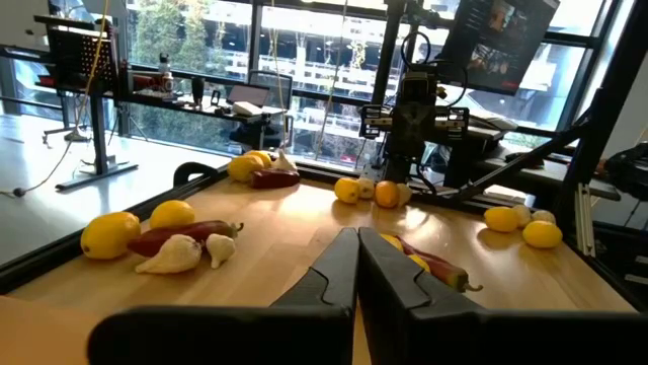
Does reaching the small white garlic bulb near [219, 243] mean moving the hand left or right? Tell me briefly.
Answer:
Hmm, left.
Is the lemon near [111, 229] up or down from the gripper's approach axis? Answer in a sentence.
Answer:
Go down.
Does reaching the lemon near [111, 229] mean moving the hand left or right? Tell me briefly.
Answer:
Hmm, left.
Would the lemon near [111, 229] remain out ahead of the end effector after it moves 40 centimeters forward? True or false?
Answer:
false
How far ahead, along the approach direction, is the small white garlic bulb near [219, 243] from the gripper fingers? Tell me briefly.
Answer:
About 25.9 centimeters, forward only.
